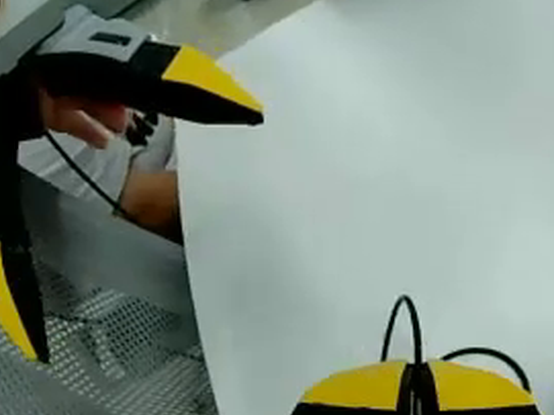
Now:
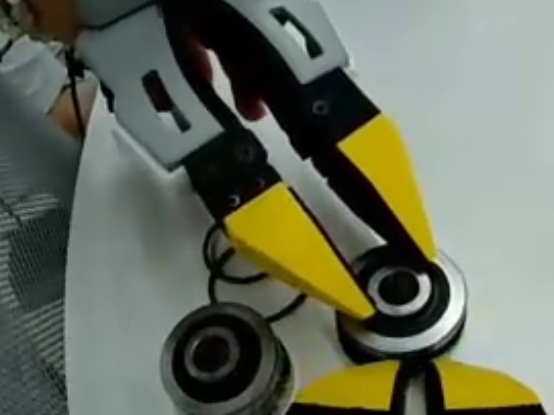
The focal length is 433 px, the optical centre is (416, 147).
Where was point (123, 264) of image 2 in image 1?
[288, 406]
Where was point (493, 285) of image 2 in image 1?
out of view
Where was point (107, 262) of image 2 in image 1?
[266, 406]
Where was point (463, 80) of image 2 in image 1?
out of view
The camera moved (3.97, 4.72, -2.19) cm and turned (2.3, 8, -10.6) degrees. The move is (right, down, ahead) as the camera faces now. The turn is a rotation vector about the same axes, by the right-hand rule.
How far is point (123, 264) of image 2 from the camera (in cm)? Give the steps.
Match in image 1: (288, 406)
Lens distortion: too large to triangulate
Depth by eye ~ 15.9 cm
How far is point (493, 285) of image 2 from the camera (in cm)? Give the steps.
Match in image 1: out of view, so can't triangulate
Depth by eye ~ 15.1 cm
